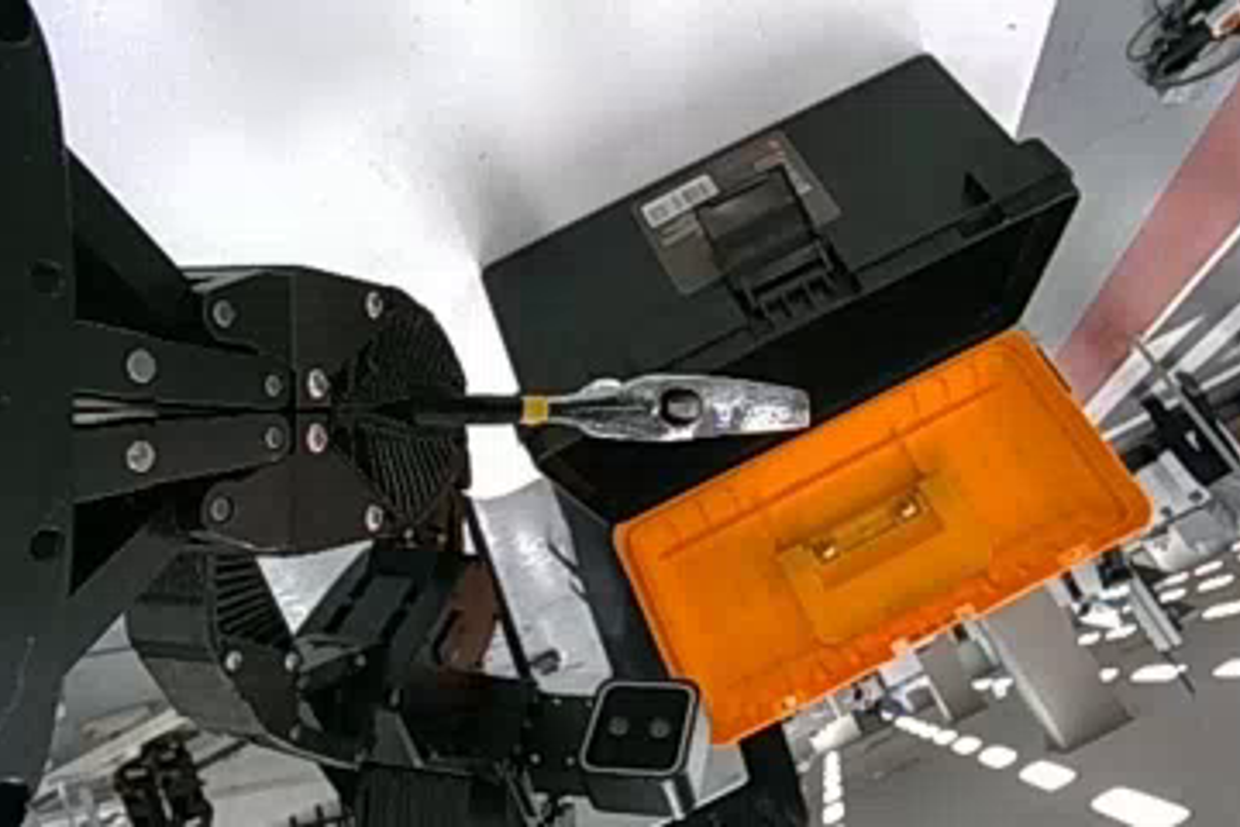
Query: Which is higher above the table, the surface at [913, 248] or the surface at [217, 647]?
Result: the surface at [217, 647]
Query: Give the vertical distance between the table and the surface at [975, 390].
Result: roughly 168 millimeters
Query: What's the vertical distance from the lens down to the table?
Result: roughly 325 millimeters
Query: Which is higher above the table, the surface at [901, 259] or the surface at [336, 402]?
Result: the surface at [336, 402]
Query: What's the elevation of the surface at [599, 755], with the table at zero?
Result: roughly 304 millimeters
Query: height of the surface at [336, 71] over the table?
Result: roughly 0 millimeters
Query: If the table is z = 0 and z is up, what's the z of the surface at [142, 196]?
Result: roughly 0 millimeters
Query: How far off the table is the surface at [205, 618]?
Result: roughly 239 millimeters
